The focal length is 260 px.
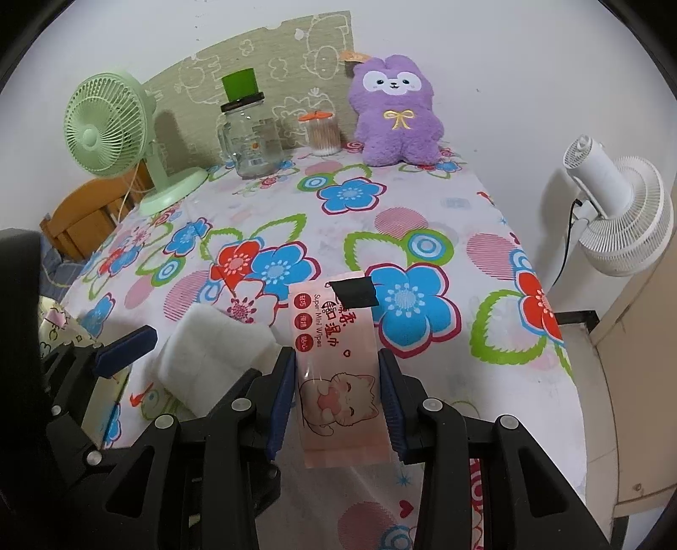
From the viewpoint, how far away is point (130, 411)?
14.4 centimetres

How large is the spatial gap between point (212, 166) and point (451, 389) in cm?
62.5

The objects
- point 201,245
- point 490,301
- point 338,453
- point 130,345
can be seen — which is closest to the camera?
point 338,453

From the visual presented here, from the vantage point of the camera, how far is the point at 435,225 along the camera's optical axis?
238 millimetres

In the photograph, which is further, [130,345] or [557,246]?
[557,246]

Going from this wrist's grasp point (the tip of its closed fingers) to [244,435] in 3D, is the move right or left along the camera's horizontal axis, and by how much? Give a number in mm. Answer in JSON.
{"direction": "left", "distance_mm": 29}

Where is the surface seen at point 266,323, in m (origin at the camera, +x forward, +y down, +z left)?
(0.187, 0.024, 0.052)

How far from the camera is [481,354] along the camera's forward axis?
14.5cm

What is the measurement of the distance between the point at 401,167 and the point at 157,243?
0.372 m

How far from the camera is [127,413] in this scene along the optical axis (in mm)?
143

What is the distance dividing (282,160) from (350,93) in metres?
0.165

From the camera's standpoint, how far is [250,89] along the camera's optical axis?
0.287m

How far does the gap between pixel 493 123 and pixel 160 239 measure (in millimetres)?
631

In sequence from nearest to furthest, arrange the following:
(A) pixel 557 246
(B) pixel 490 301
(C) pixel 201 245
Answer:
(B) pixel 490 301, (C) pixel 201 245, (A) pixel 557 246

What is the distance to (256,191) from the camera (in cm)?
35.0

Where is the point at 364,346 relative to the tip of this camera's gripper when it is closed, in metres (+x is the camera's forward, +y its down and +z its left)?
(-0.018, -0.012, -0.011)

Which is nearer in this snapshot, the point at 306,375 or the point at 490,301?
the point at 306,375

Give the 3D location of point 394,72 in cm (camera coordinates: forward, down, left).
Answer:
(29.5, -34.2, -9.2)

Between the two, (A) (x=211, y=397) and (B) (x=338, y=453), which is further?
(A) (x=211, y=397)

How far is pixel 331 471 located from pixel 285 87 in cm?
55.6

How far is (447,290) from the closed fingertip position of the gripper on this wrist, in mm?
105

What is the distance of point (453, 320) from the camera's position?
0.543 ft

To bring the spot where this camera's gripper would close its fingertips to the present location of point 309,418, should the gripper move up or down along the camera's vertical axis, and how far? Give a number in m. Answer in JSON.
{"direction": "down", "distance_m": 0.020}

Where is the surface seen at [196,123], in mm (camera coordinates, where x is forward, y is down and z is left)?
(429, -369, 310)

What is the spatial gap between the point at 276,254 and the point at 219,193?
23.0cm

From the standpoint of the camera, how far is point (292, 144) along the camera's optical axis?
47.4 centimetres

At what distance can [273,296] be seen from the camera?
204mm
